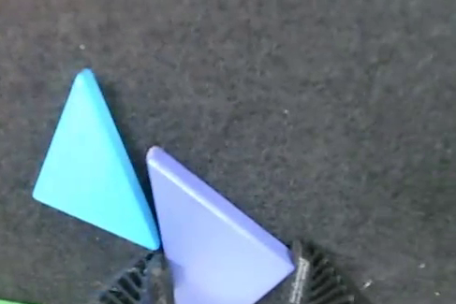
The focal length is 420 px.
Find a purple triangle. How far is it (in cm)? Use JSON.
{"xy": [213, 245], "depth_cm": 11.5}
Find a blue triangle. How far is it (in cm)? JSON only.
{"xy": [95, 161], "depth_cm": 10.7}
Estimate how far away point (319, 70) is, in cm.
9.7
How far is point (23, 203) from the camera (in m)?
0.118
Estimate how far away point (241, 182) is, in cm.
11.2
